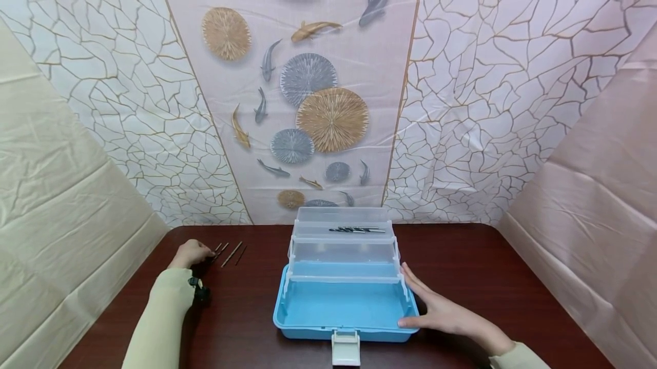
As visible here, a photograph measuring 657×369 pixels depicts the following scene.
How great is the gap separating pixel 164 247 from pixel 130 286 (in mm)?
135

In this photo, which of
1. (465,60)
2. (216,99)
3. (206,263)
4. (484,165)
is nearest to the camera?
(465,60)

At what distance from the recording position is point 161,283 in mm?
474

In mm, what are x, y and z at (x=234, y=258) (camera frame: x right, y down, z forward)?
(-241, 225, 676)

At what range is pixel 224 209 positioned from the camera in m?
0.73

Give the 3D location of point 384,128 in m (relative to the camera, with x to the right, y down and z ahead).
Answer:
(0.131, -0.131, 0.529)

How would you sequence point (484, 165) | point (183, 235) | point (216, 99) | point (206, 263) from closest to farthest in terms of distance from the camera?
point (216, 99)
point (484, 165)
point (206, 263)
point (183, 235)

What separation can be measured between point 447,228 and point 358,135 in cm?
44.5

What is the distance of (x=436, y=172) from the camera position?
61.1 centimetres

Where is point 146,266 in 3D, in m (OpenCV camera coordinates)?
(-0.472, 0.244, 0.664)

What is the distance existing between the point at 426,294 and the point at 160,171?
2.225ft

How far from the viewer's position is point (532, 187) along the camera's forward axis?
55.3cm

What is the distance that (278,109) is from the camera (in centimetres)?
50.2

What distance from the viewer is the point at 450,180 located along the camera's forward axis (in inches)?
24.32

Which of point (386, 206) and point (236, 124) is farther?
point (386, 206)

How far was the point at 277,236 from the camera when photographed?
774 mm

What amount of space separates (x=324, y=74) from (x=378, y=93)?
0.11 meters

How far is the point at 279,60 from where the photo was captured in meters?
0.44

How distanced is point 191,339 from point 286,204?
38.4cm

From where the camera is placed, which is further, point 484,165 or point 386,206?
point 386,206

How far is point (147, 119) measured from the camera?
1.742 feet

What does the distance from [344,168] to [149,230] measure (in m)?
0.58

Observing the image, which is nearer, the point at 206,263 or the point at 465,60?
the point at 465,60
